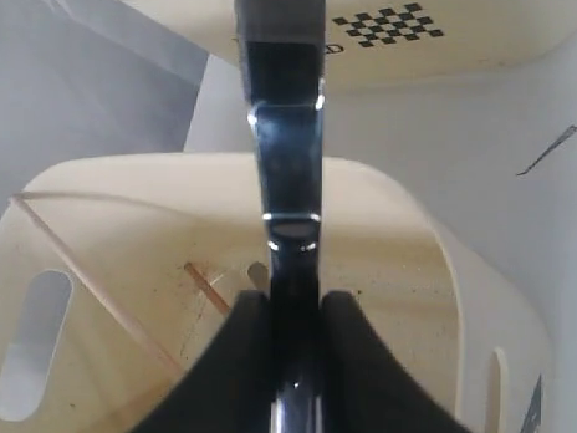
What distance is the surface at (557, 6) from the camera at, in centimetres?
Around 28.6 cm
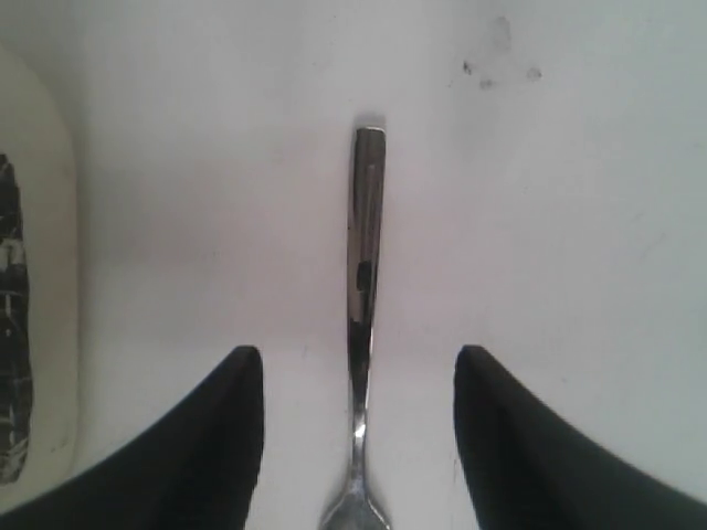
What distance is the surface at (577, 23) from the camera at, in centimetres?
Around 15.9 cm
